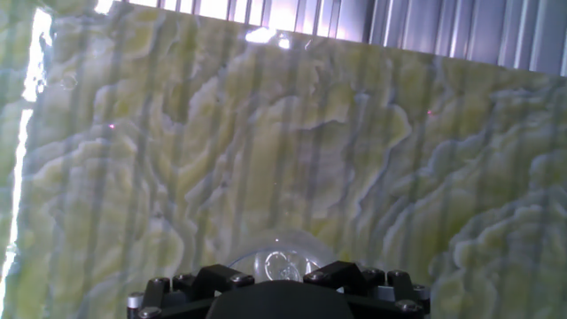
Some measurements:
Q1. what is distance of the surface at [73, 65] to the camera
A1. Maybe 45.1cm.

Q2. Estimate how far from the lens the surface at [181, 132] is.
A2. I'd say 45.7cm.

Q3. distance camera the surface at [68, 92]
A3. 45.1cm from the camera.

Q4. What depth would a depth sensor at the camera report for the surface at [443, 151]?
A4. It's roughly 47.1cm from the lens.

Q5. Tell me the distance from the viewpoint to the surface at [128, 19].
A5. About 45.3cm.

Q6. How much distance lies between the surface at [443, 151] and the surface at [73, 65], point to point?
A6. Estimated: 43.5cm.

Q7. Report the point-to-point distance between the surface at [181, 132] and the surface at [128, 19].
A7. Around 14.0cm.

